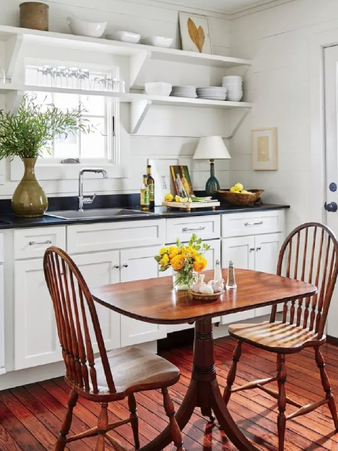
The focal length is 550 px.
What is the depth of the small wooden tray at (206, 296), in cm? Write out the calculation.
Edge pixels: (190, 293), (223, 293)
Actual size ≈ 12.8 cm
Size in pixels = 223 - 190 = 33 px
Depth = focal length * actual size / size in pixels = 550 * 12.8 / 33 = 213.3 cm
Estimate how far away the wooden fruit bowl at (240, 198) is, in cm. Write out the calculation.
Edge pixels: (217, 191), (263, 191)
Actual size ≈ 36.3 cm
Size in pixels = 263 - 217 = 46 px
Depth = focal length * actual size / size in pixels = 550 * 36.3 / 46 = 434.0 cm
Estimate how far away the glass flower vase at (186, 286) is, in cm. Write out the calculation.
Edge pixels: (172, 279), (197, 279)
Actual size ≈ 10.4 cm
Size in pixels = 197 - 172 = 25 px
Depth = focal length * actual size / size in pixels = 550 * 10.4 / 25 = 228.8 cm
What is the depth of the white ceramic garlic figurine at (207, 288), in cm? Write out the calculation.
Edge pixels: (198, 289), (213, 289)
Actual size ≈ 5.7 cm
Size in pixels = 213 - 198 = 15 px
Depth = focal length * actual size / size in pixels = 550 * 5.7 / 15 = 209.0 cm
